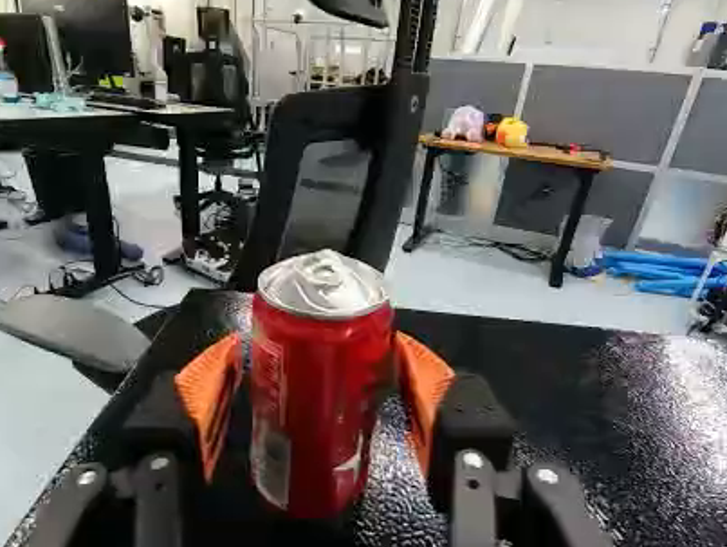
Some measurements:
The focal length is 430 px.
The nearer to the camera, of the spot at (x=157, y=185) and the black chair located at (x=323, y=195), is the black chair located at (x=323, y=195).
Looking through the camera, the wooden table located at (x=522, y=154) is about 2.40 m away.
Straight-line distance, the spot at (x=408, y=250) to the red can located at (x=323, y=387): 2.84 m.
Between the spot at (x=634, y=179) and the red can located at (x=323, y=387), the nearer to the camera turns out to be the red can located at (x=323, y=387).
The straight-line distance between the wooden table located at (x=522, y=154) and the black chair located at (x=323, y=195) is 2.17 m.
